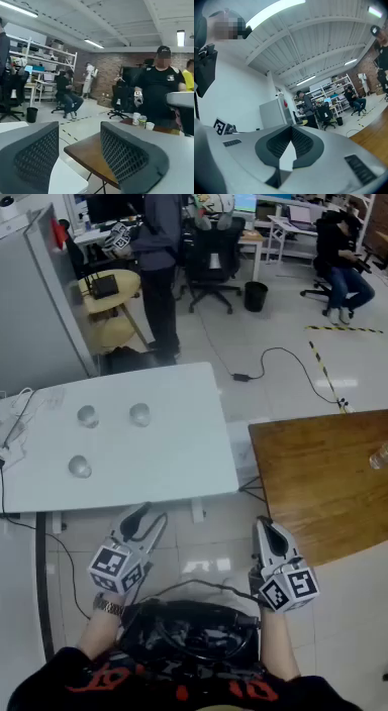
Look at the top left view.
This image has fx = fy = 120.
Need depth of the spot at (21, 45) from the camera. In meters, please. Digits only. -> 3.051
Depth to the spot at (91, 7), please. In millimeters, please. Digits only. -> 2395
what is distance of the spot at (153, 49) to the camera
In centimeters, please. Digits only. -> 412.5
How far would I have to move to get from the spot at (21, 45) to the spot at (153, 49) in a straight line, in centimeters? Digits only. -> 480.5
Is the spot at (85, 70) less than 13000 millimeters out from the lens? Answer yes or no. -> Yes
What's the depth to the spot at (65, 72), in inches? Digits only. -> 121.1
